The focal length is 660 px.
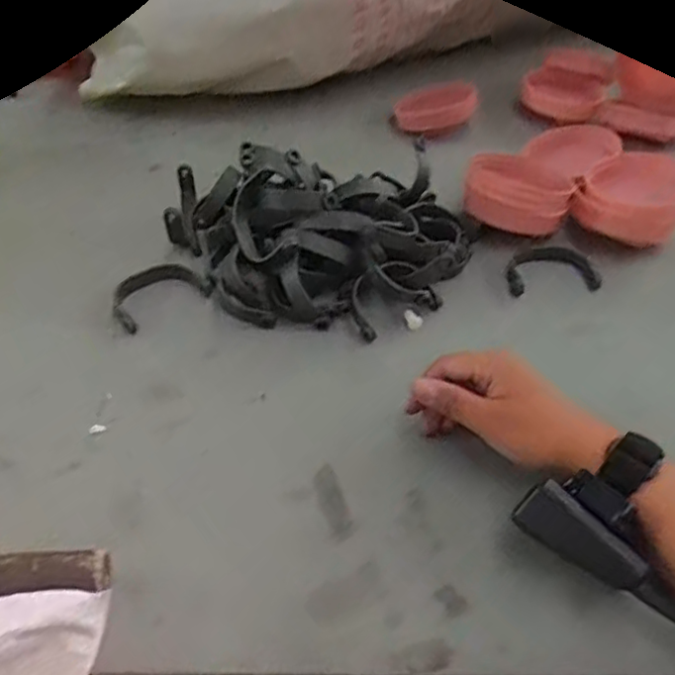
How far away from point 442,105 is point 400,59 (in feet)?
0.349

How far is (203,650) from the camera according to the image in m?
0.355

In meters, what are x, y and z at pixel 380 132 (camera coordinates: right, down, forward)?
(0.048, -0.230, 0.737)

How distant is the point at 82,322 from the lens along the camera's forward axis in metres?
0.513

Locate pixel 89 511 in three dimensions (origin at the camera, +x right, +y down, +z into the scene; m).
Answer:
(-0.152, 0.106, 0.402)

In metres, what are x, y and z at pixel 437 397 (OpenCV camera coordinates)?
(0.062, 0.037, 0.409)

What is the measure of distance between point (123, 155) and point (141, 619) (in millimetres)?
520

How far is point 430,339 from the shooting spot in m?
0.520

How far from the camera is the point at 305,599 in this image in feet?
1.236

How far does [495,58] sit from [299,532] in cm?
94.0

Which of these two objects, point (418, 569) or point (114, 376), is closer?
point (418, 569)

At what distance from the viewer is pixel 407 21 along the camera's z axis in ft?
2.610

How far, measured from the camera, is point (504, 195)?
0.546 metres

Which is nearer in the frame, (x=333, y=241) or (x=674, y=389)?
(x=333, y=241)

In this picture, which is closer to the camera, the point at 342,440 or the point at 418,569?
the point at 418,569

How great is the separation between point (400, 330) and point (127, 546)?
256mm

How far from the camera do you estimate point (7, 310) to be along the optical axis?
0.524 meters

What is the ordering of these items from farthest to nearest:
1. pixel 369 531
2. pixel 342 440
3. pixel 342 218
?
1. pixel 342 218
2. pixel 342 440
3. pixel 369 531

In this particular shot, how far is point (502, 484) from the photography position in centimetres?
41.2

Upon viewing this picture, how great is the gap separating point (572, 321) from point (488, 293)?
74 millimetres

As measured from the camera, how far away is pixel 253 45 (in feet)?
2.301

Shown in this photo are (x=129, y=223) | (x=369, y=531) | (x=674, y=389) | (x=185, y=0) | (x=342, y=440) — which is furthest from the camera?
(x=674, y=389)

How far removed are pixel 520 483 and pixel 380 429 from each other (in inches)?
4.02
